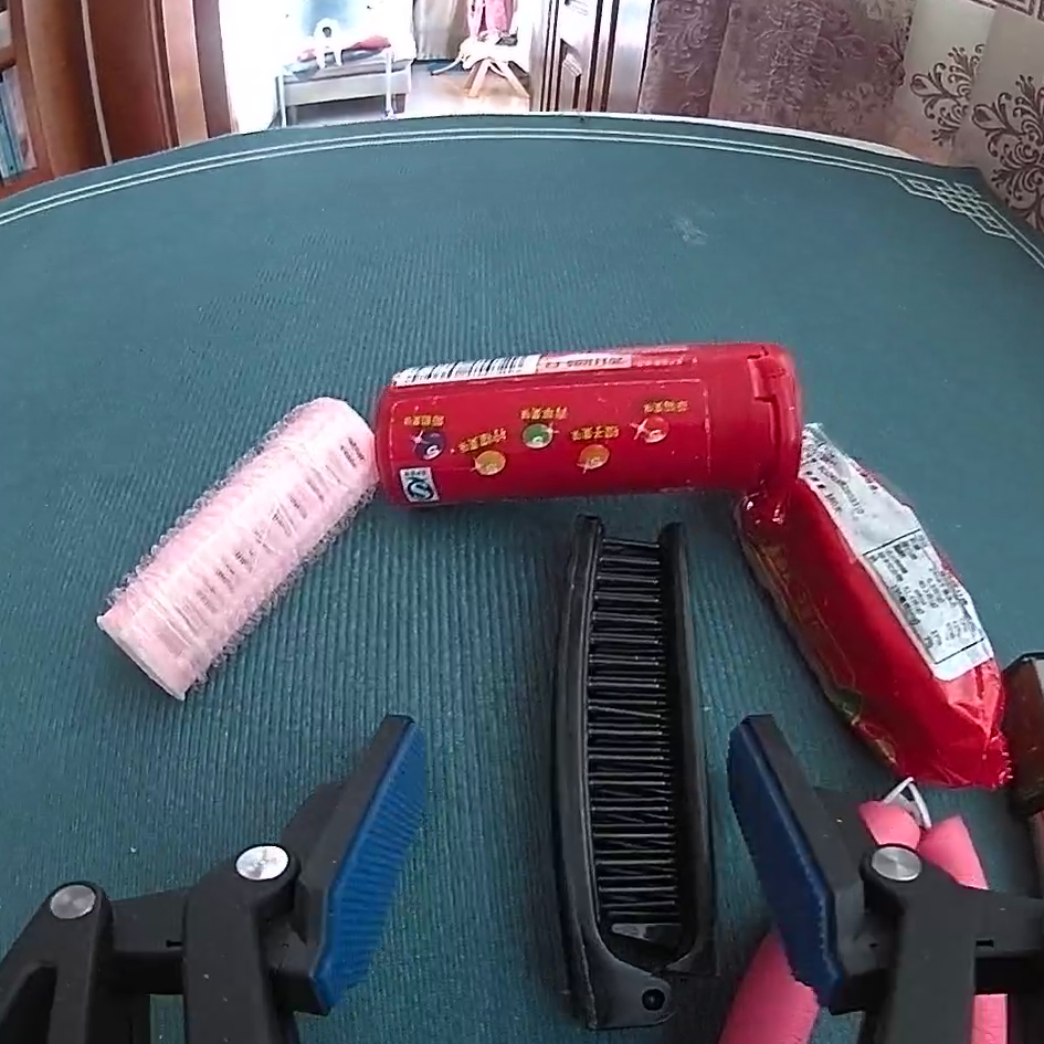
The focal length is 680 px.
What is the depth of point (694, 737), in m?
0.117
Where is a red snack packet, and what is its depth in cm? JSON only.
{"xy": [881, 614], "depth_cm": 12.7}
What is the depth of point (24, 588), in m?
0.133
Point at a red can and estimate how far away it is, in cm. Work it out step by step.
Location: (684, 415)
Edge pixels: (374, 430), (799, 416)
Size in the image = sqrt((799 - 374)^2 + (430 - 416)^2) = 425 px
True size ≈ 8.9 cm
Distance from the camera = focal length * true size / size in the image = 680 * 8.9 / 425 = 14.2 cm
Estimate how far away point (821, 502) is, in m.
0.142
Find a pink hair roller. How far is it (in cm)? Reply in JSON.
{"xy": [261, 525], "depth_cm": 12.3}
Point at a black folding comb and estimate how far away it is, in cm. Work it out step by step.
Location: (629, 774)
Edge pixels: (554, 774), (703, 766)
Size in the image = sqrt((703 - 554)^2 + (774 - 766)^2) = 149 px
True size ≈ 2.6 cm
Distance from the camera = focal length * true size / size in the image = 680 * 2.6 / 149 = 11.9 cm
